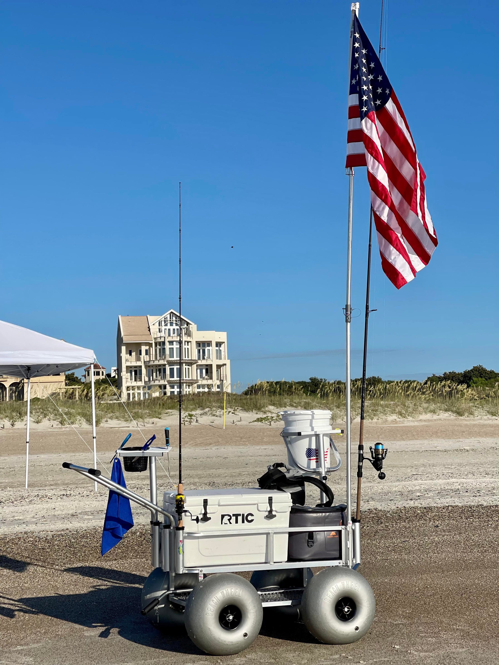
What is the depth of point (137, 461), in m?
6.086
